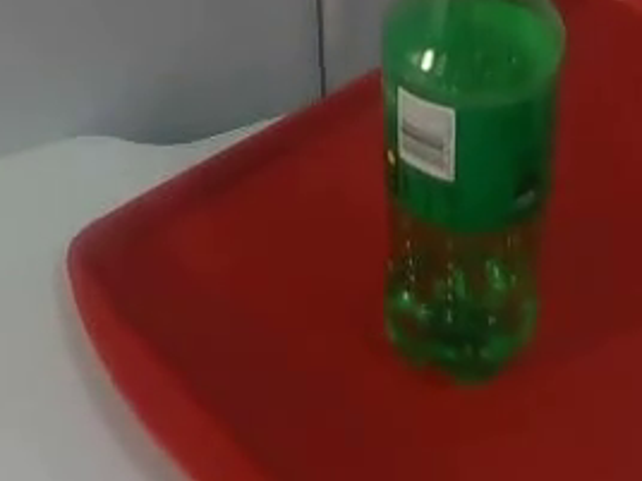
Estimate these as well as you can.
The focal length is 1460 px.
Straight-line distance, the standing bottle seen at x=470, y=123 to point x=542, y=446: six inches.
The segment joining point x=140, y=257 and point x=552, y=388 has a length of seven inches.
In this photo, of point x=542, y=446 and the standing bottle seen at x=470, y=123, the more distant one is point x=542, y=446.
